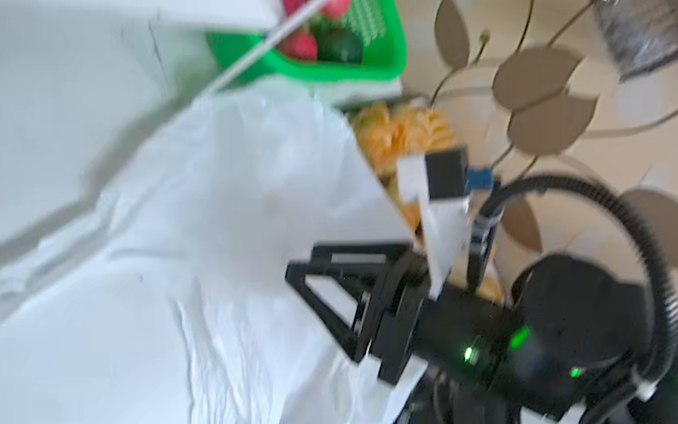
### Depth estimate for the spot at pixel (393, 294), please. (in cm) Tell me briefly.
Roughly 34.8 cm from the viewpoint.

### the camera and the spot at pixel (474, 306) less than 50 cm apart? Answer yes or no.
Yes

### distance camera the spot at pixel (119, 356)
(in cm) Tell me briefly.
42.6 cm or so.

### Range to the spot at pixel (367, 52)? (in cm) Tell me briefly.
That's 68.4 cm.

### Which one is more in the foreground, the spot at pixel (252, 155) or the spot at pixel (23, 50)? Tell me briefly.
That's the spot at pixel (23, 50).

### Estimate the distance that separates the spot at pixel (119, 356) and the spot at pixel (69, 44). (in cm) Tell me briefly.
approx 25.0 cm

### What depth would a depth sensor at the camera report for the spot at pixel (69, 44)? (in cm) Tell me briefly.
Roughly 46.3 cm.

### Between the spot at pixel (252, 155) and the spot at pixel (393, 294), what's the distance? (in cm) Tell me briefly.
Roughly 26.2 cm in a straight line.

